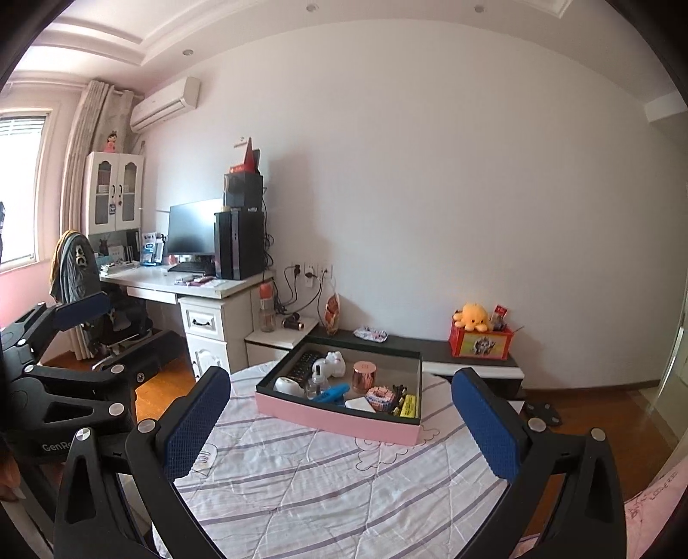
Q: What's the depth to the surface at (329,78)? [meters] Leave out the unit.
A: 1.267
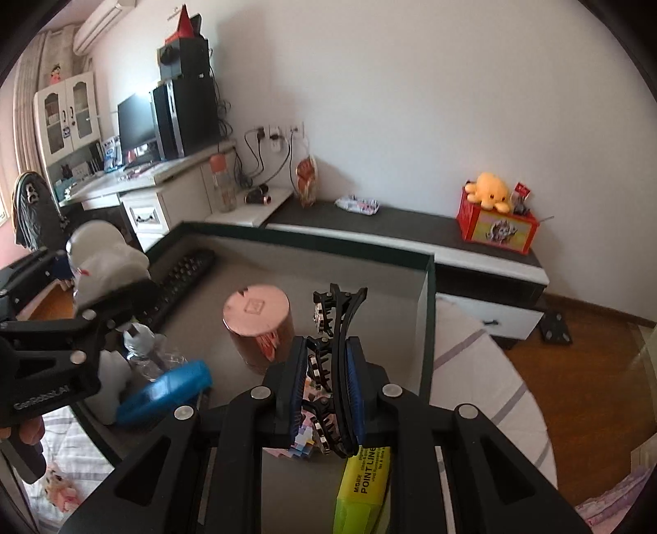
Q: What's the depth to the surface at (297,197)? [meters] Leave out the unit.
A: 1.198
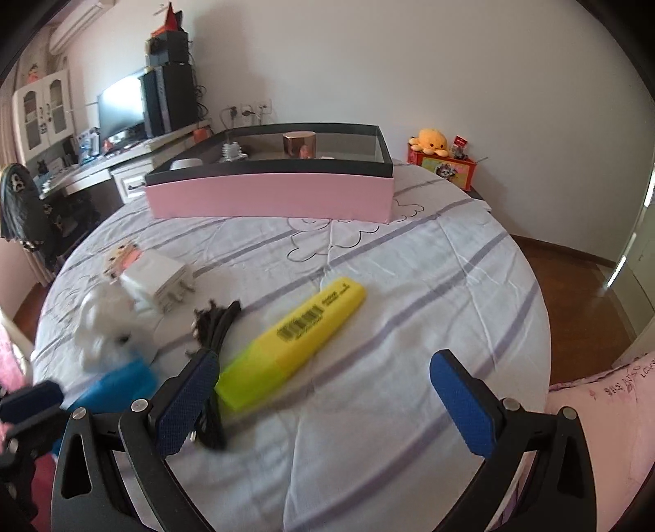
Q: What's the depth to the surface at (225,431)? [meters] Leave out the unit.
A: 0.099
